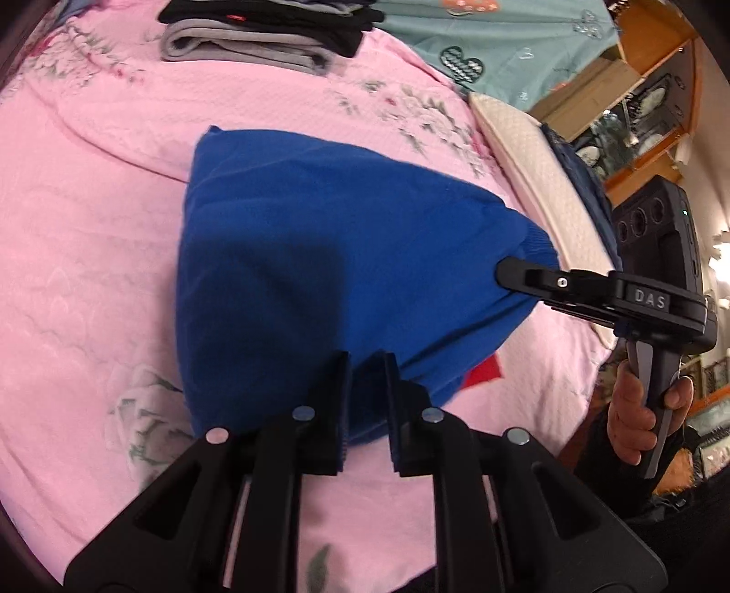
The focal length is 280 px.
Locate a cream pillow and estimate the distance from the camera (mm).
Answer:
(538, 181), 496 mm

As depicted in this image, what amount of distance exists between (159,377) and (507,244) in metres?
0.204

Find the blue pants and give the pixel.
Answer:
(328, 274)

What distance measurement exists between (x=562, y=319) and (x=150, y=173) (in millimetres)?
538

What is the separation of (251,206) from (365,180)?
55 mm

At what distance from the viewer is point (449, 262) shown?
0.140 m

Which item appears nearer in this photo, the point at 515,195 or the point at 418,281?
the point at 418,281

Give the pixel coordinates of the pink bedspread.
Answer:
(81, 255)

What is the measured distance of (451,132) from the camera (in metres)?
0.449

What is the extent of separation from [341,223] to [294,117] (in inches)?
7.99

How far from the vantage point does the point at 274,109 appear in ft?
0.767

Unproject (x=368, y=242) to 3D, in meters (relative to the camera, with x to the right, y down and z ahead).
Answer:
(0.002, -0.022, 0.127)

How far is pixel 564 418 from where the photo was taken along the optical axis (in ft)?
0.817

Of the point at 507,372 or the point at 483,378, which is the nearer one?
the point at 483,378

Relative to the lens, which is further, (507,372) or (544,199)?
(544,199)

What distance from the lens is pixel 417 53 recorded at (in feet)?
1.612

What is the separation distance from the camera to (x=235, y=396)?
96 millimetres

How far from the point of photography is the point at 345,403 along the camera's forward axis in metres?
0.083

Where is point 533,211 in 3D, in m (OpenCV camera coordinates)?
(0.368, -0.172, 0.513)

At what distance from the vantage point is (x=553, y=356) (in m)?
0.300
